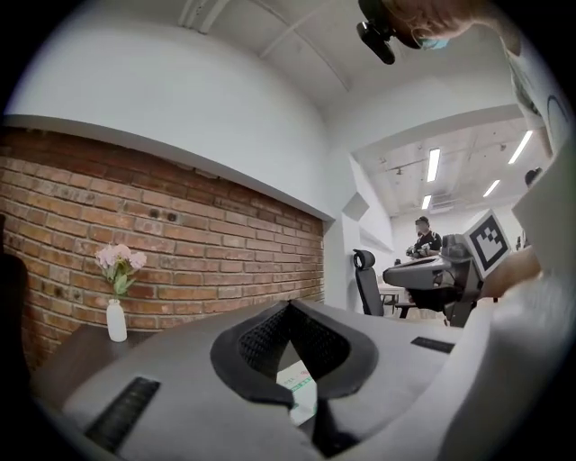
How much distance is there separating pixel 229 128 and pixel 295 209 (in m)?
0.670

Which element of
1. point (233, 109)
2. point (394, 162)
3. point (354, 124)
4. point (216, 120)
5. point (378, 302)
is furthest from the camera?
point (394, 162)

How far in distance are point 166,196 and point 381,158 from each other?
344.7 cm

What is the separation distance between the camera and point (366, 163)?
2.568 meters

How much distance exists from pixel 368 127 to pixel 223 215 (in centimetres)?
163.0

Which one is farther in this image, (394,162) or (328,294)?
(394,162)

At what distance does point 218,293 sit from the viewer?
20.94 inches

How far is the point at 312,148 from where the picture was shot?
3.674 feet

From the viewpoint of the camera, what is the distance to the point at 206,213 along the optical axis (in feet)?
1.831

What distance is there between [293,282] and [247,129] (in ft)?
3.158

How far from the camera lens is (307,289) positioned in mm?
947

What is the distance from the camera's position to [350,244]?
114.2 cm

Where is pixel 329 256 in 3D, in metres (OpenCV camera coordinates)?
(0.358, 0.220, 1.131)

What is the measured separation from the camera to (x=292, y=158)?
0.855 m

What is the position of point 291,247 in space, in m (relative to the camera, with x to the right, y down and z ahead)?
(0.018, 0.111, 0.902)

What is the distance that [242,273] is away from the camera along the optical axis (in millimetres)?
635

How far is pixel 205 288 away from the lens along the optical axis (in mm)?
500

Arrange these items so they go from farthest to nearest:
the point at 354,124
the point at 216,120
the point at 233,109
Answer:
the point at 354,124 > the point at 233,109 > the point at 216,120

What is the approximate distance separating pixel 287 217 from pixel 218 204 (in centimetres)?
46.4

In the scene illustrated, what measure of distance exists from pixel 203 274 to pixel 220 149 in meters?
0.538

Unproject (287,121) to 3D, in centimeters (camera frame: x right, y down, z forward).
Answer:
(-0.7, -88.7, 92.0)

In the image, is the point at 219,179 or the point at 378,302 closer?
the point at 219,179

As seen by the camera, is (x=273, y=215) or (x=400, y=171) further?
(x=400, y=171)
